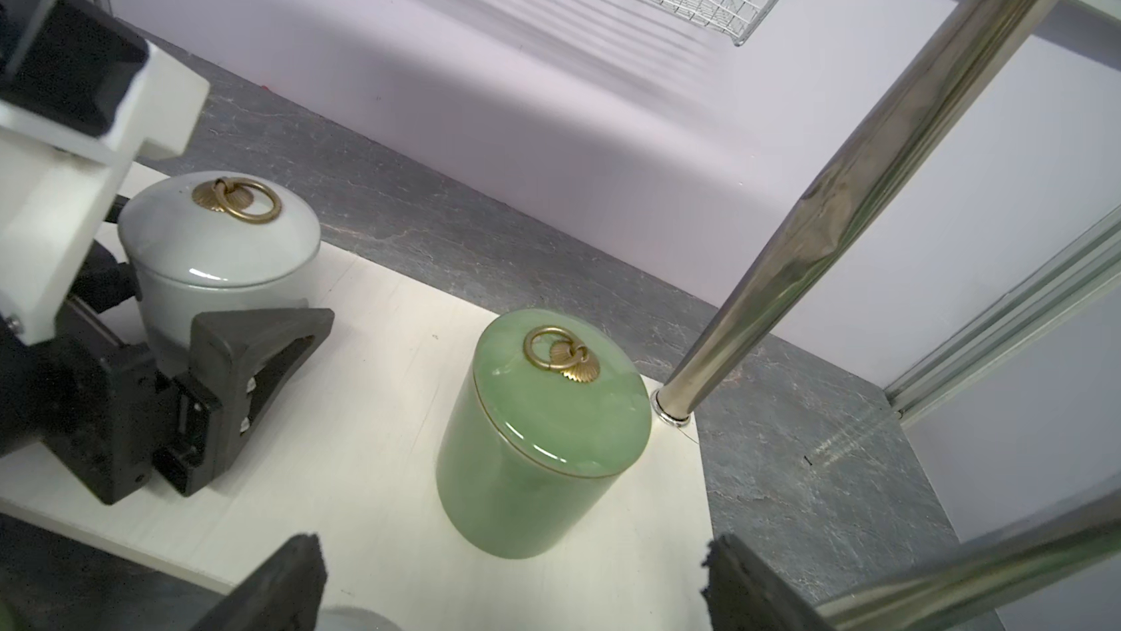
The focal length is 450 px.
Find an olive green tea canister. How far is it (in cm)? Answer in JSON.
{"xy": [552, 413], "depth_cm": 17.0}
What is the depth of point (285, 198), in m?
0.203
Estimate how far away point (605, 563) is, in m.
0.233
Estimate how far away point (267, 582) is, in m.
0.079
